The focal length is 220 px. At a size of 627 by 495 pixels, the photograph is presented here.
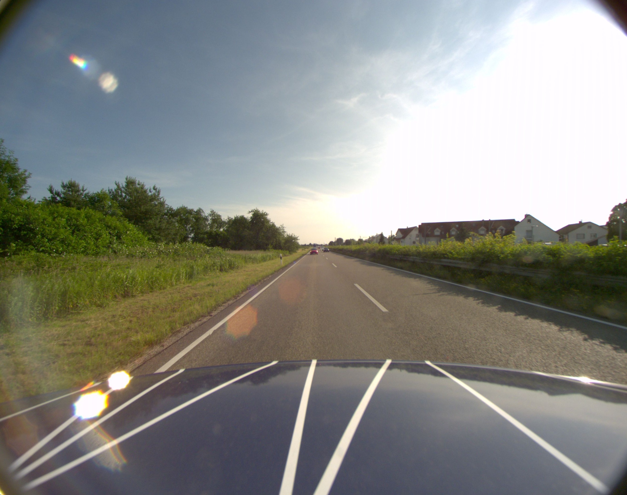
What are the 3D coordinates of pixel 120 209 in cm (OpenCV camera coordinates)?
(-2130, -447, 2420)

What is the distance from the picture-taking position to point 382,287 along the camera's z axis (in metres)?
8.78

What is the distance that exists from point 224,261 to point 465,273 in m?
16.1

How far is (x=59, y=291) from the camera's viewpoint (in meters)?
6.17

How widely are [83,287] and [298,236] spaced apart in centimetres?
5418

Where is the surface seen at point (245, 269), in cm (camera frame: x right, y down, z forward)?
(-609, 175, 1928)

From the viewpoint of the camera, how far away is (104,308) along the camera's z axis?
281 inches

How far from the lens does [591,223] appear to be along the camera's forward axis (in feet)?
213

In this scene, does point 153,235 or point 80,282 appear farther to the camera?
point 153,235

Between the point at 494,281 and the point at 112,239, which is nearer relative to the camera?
the point at 494,281

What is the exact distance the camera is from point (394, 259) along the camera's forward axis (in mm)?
18563

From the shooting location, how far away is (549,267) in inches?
228

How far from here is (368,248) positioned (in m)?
28.7

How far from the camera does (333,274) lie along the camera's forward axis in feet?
43.1

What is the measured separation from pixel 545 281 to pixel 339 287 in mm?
6217

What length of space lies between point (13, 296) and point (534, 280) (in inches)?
568

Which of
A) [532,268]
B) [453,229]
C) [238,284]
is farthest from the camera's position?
[453,229]

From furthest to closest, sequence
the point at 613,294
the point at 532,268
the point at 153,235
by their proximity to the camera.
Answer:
the point at 153,235, the point at 532,268, the point at 613,294

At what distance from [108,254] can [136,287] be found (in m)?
12.9

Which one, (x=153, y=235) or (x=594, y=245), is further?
(x=594, y=245)

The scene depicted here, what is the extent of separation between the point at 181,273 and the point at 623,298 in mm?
15069

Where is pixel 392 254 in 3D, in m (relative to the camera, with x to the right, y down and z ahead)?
(6.29, 0.38, 17.67)

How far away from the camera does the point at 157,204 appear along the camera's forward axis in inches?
1163
